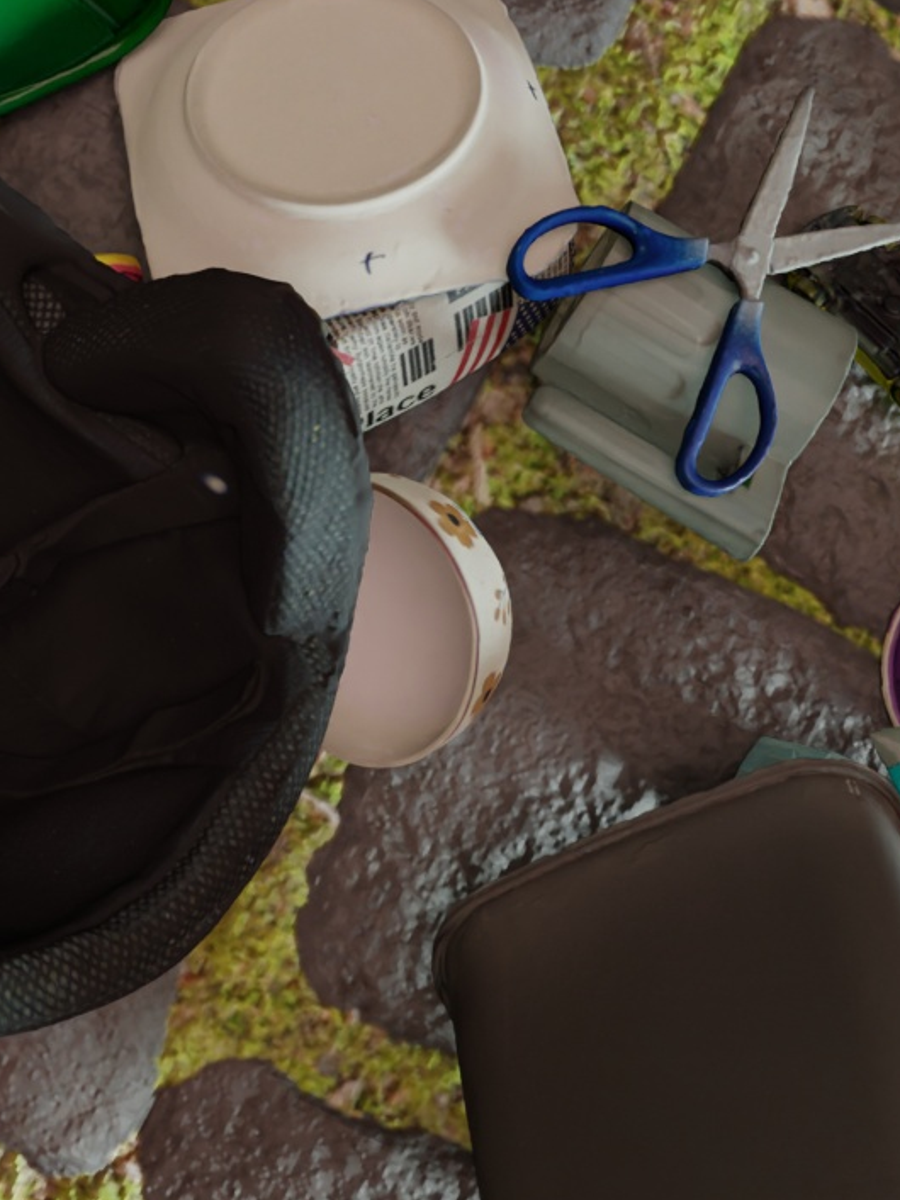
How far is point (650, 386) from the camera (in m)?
0.57
